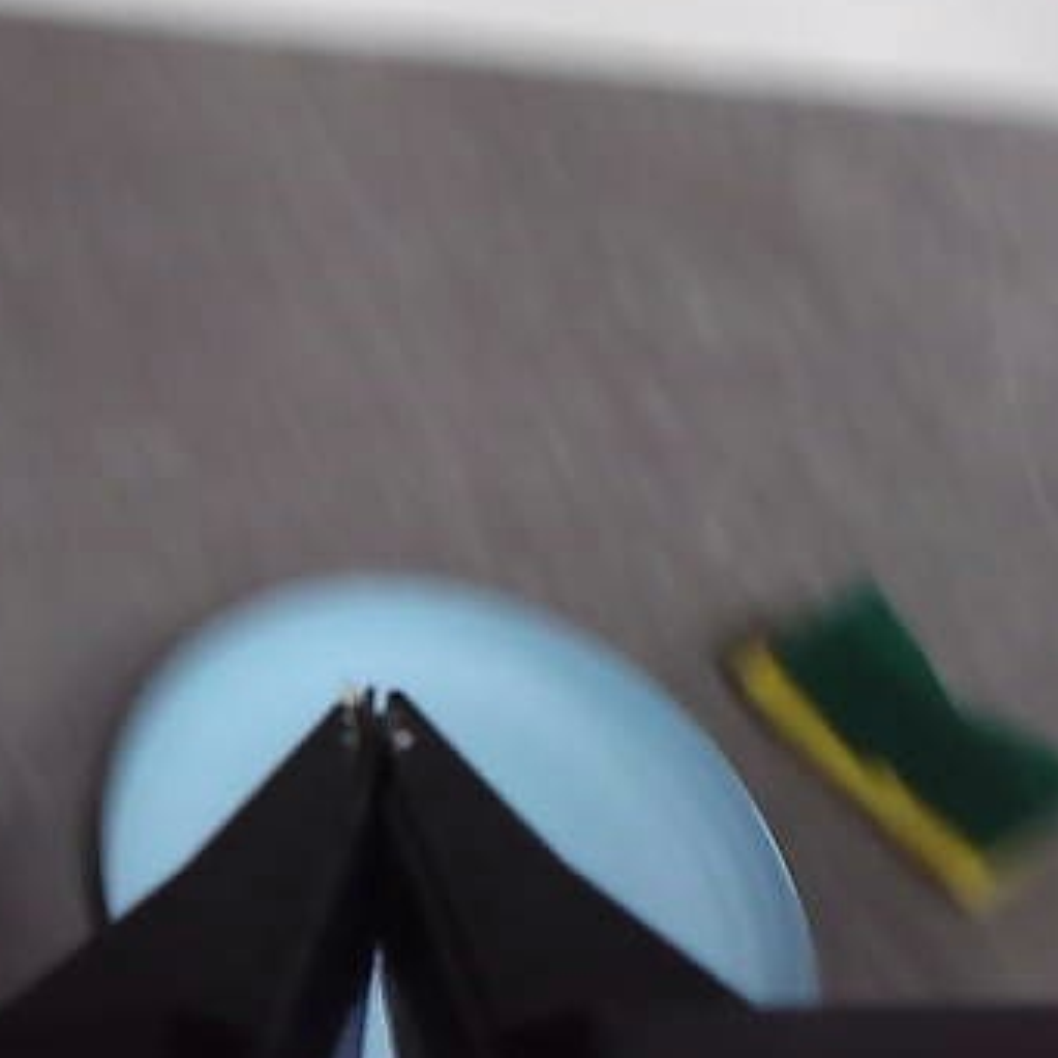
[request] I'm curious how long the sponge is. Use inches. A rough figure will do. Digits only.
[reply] 4
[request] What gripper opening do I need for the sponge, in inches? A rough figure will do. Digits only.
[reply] 2
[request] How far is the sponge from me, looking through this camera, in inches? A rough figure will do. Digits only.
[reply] 19
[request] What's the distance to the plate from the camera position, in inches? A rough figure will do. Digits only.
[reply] 17
